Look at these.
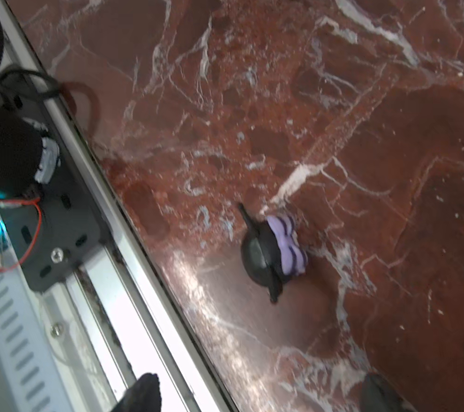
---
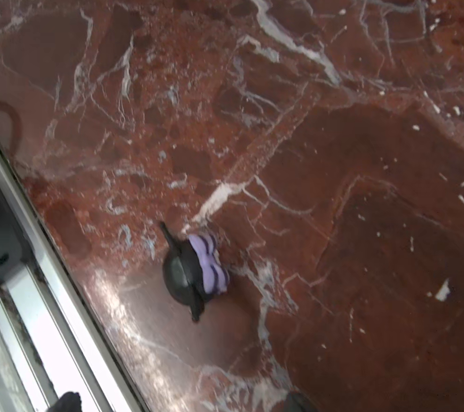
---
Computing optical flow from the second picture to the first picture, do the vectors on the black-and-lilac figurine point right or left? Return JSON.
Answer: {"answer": "right"}
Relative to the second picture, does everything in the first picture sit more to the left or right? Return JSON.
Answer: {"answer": "right"}
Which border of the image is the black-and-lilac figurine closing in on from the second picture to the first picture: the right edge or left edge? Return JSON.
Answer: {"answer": "right edge"}
